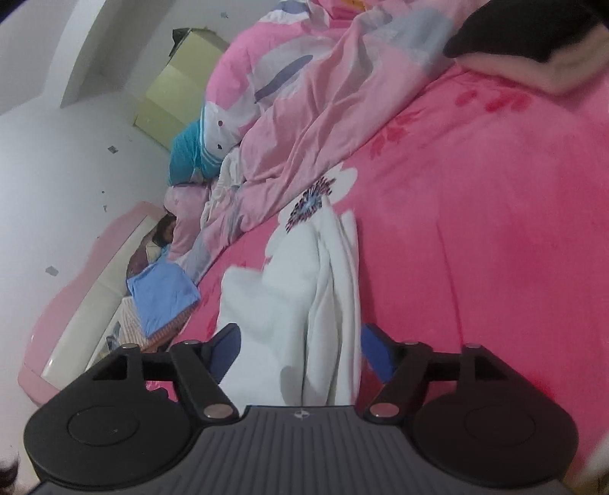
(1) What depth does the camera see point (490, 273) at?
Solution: 15 cm from the camera.
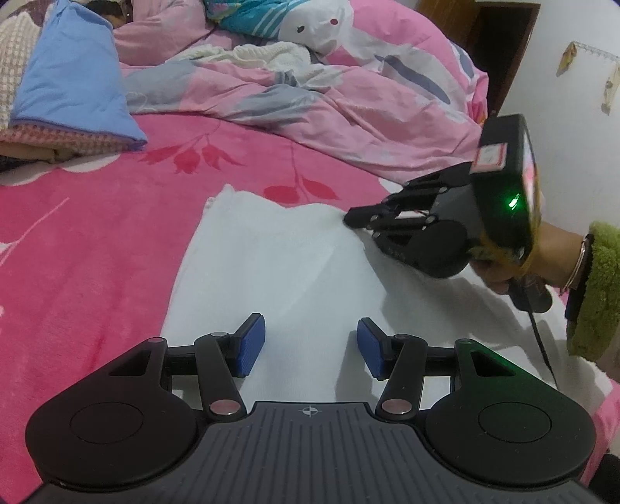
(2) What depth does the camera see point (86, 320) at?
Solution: 13 cm from the camera.
